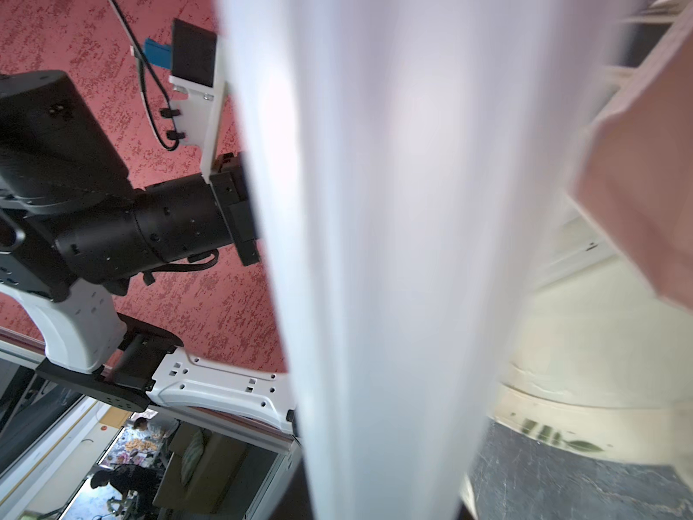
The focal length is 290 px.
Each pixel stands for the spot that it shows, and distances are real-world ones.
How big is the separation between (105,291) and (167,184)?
0.163 meters

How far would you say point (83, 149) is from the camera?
0.181 meters

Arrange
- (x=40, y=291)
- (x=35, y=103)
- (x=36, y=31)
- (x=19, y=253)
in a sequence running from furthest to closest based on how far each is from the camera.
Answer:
(x=36, y=31) > (x=40, y=291) > (x=19, y=253) > (x=35, y=103)

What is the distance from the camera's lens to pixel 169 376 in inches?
15.90

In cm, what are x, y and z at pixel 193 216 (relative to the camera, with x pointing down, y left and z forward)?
(-2.9, 10.9, 21.6)

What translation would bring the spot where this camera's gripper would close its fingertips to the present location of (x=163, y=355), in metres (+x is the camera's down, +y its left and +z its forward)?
(0.073, 0.257, 0.326)

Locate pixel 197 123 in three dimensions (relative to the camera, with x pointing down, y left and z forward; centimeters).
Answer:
(-8.9, 10.3, 20.8)

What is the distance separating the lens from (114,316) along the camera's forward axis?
34.8 cm

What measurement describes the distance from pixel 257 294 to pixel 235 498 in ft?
1.488

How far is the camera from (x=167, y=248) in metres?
0.221

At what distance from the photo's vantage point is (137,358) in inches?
15.90

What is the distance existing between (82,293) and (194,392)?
180mm

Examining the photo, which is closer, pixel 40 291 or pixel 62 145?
pixel 62 145

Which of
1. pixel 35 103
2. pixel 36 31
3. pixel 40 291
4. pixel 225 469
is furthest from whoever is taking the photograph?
pixel 36 31

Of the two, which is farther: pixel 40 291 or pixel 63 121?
pixel 40 291

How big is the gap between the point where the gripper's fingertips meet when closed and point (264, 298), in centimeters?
64.1

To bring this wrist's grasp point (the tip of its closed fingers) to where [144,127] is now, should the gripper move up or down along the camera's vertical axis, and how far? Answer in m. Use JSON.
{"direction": "up", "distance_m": 0.296}

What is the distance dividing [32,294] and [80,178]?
13.4 centimetres

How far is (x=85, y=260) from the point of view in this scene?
0.706 feet

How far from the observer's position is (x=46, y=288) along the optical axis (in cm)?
23.8

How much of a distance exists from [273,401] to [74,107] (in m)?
0.345

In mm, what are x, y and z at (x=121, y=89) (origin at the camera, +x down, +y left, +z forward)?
(-310, 436, 589)

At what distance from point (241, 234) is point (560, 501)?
0.203 metres

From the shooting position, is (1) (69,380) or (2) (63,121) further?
(1) (69,380)

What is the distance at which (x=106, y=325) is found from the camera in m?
0.339

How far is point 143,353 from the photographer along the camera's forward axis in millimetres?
409
